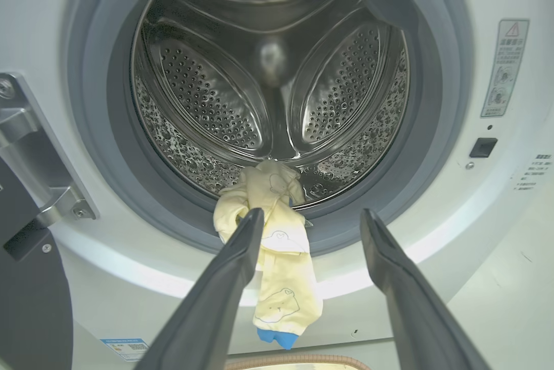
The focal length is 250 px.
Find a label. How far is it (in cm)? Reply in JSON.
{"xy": [512, 27], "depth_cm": 18.7}
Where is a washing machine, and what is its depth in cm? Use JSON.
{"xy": [423, 100], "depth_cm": 24.1}
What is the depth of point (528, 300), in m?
0.649
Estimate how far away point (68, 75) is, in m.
0.163
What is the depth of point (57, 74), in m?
0.162
